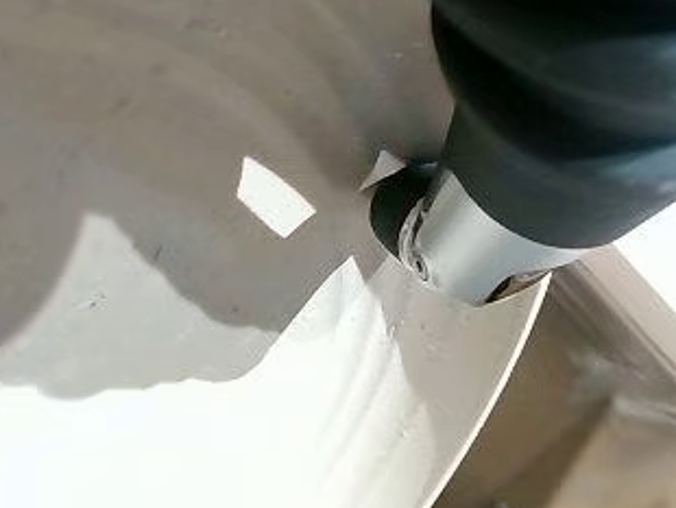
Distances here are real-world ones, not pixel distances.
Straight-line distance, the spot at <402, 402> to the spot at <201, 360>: 5 centimetres.
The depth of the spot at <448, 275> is 12 centimetres.
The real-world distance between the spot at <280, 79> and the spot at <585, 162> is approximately 7 centimetres.
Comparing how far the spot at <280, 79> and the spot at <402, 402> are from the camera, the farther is the spot at <402, 402>.
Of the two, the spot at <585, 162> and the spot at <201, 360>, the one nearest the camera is the spot at <585, 162>.
